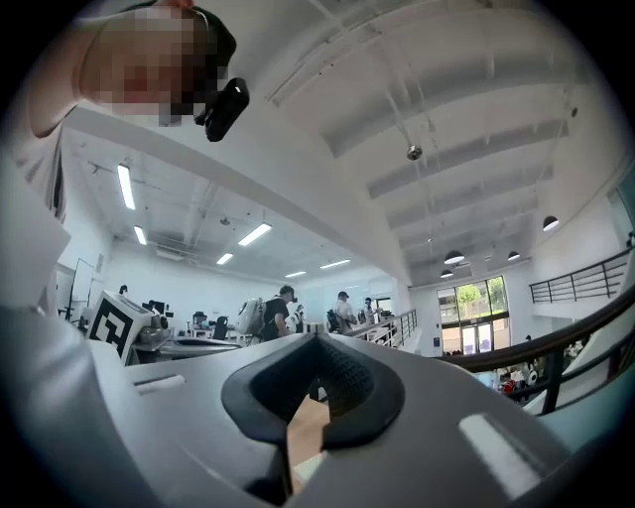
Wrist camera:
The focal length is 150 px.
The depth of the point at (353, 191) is 2.45 metres.
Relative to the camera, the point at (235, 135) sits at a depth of 0.89 metres.
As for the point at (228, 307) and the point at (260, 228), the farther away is the point at (228, 307).
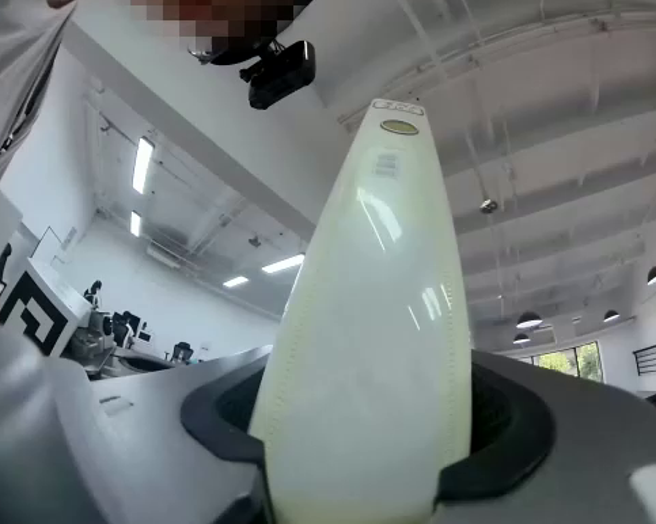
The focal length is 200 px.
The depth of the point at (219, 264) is 5.87 metres.
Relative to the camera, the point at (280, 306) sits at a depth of 6.95 metres.
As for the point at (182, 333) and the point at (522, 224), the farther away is the point at (182, 333).
